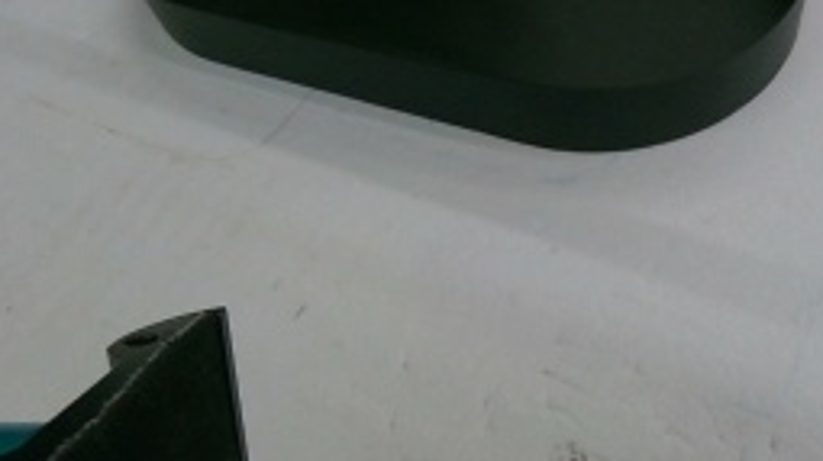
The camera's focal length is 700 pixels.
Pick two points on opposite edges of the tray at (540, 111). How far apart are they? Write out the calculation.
Real span: about 24.3 cm
Edges: (172, 35), (792, 35)
Apparent span = 792 - 172 = 620 px
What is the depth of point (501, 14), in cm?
28.6
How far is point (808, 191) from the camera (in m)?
0.23
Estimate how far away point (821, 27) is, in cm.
26.3
